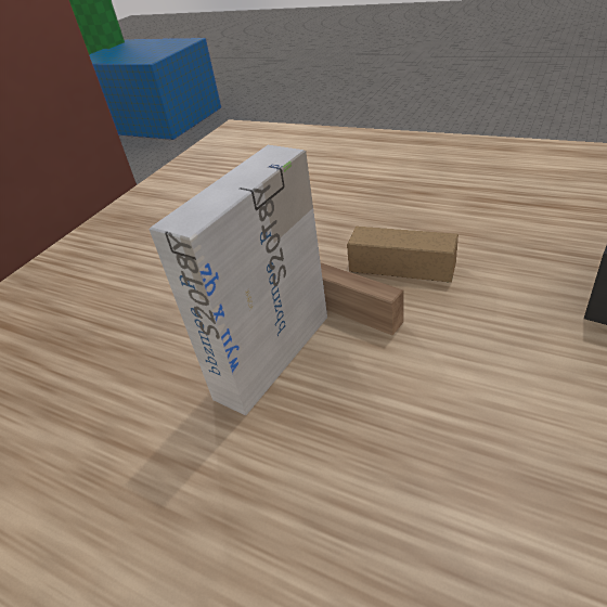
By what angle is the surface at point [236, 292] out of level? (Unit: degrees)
90
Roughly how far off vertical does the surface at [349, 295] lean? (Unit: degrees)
1
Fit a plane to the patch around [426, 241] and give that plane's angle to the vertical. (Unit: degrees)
90
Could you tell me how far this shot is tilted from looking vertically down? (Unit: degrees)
50
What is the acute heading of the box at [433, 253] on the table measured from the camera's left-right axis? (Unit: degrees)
20
